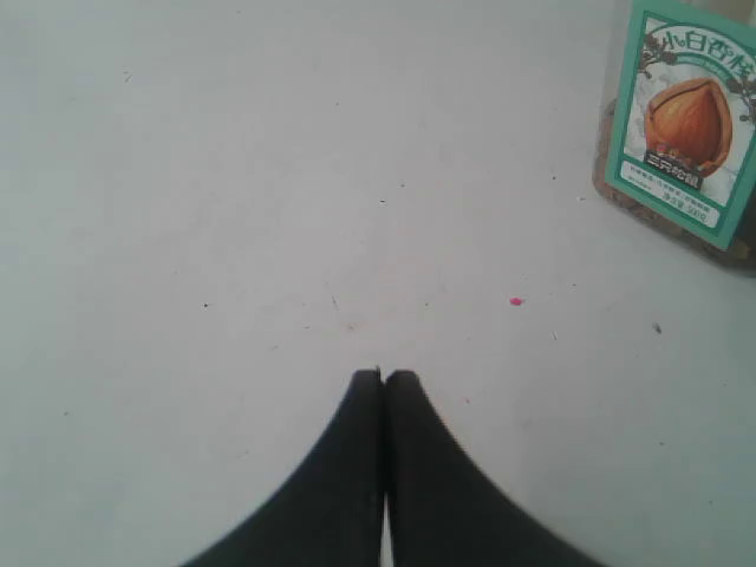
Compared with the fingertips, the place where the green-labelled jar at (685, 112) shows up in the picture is higher.
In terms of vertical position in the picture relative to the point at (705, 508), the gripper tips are further up.
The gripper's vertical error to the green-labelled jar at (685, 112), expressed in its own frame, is 5cm up.
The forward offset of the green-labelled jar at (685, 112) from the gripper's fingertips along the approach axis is 11cm.
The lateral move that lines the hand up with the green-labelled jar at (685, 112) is 11cm to the right.
